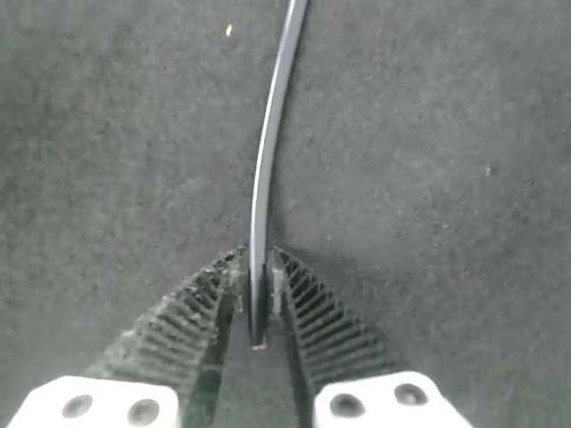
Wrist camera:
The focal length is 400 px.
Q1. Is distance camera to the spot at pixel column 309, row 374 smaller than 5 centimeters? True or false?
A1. False

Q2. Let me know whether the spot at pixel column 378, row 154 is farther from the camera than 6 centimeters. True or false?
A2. True

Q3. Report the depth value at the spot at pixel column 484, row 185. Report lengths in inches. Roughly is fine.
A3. Close to 4 inches.

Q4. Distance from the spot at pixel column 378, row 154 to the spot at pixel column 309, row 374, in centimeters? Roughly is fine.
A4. I'd say 6 centimeters.

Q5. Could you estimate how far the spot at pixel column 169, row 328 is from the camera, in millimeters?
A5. It's 91 millimeters away.

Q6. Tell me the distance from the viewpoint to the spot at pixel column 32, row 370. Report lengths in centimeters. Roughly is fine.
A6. The depth is 13 centimeters.

